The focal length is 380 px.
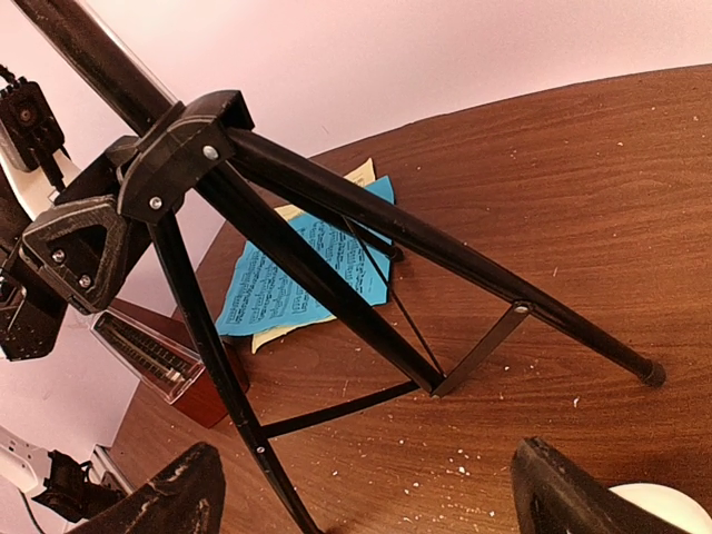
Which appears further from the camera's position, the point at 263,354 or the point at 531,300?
the point at 263,354

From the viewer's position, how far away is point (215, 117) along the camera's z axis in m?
0.11

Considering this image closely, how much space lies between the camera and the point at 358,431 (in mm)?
328

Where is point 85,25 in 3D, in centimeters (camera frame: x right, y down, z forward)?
(-9.8, -8.5, 8.9)

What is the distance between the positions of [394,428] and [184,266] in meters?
0.24

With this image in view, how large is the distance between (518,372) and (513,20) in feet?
1.50

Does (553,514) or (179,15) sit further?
(179,15)

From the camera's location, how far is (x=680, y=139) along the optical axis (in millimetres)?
300

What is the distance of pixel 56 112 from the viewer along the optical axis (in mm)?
548

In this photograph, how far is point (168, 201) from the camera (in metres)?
0.13

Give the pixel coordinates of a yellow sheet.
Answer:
(358, 174)

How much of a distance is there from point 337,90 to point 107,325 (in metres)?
0.53

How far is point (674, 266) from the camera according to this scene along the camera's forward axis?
24.5cm

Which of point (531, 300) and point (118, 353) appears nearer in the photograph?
point (531, 300)

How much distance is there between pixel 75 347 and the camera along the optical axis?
579 mm

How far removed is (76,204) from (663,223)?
43.8 cm

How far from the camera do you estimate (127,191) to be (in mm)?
123

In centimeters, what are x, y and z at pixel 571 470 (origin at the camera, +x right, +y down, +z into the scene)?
(4.8, 4.7, 6.8)
